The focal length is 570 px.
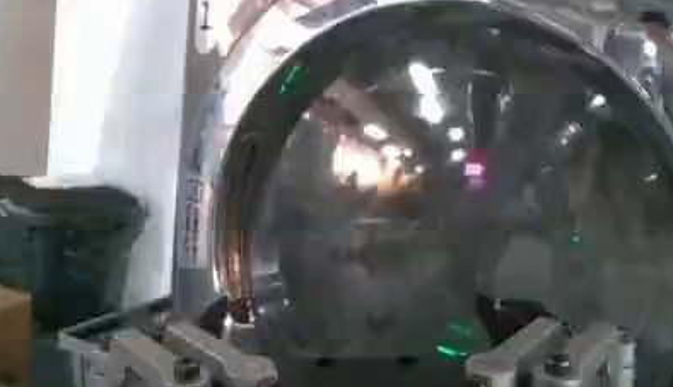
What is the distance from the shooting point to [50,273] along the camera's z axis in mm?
1623

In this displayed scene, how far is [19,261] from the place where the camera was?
160.4 cm

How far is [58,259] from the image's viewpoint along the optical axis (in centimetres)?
163.9

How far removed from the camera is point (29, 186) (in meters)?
1.654

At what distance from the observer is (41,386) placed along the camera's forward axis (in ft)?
4.291
